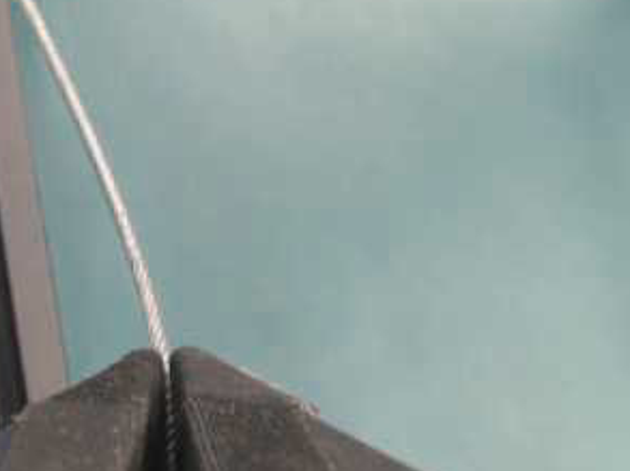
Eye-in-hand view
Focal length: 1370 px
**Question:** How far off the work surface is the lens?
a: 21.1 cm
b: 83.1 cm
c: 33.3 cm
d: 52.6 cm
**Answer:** a: 21.1 cm

